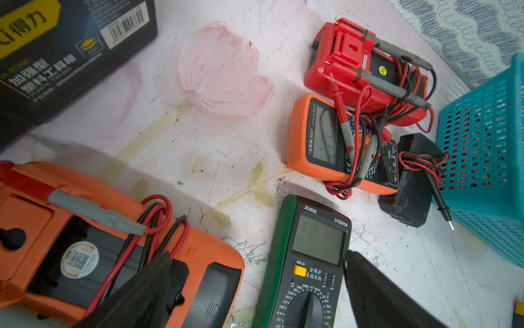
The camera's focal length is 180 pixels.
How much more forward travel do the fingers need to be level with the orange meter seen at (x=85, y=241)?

0.8 inches

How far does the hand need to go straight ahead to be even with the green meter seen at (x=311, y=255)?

2.6 inches

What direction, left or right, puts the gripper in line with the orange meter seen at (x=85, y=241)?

left

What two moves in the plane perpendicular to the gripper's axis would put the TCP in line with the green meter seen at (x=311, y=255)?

right: 2.2 inches, down: 3.3 inches

